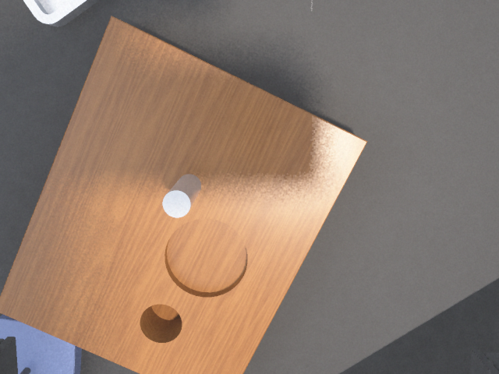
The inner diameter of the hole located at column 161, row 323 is 2.6 cm.
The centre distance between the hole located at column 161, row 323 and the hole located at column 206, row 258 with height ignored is 5.1 cm.
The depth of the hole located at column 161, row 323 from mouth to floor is 3.0 cm.
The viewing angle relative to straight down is 12 degrees.
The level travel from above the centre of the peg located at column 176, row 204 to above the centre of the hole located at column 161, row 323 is 8.9 cm.
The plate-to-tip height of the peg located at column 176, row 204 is 4.4 cm.
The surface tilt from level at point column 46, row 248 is 0 degrees.
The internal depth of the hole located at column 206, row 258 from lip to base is 0.7 cm.
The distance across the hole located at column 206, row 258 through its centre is 4.9 cm.
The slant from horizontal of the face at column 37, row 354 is 0 degrees.
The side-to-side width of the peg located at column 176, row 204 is 1.4 cm.
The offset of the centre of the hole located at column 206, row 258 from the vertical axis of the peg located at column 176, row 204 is 4.5 cm.
